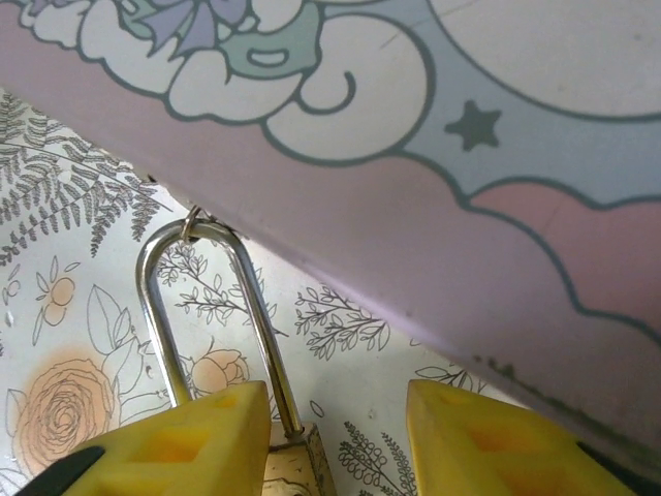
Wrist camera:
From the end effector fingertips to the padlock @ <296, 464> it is 2.0 centimetres.
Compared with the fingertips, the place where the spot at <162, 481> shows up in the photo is lower.
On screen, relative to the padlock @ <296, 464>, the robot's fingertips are higher.
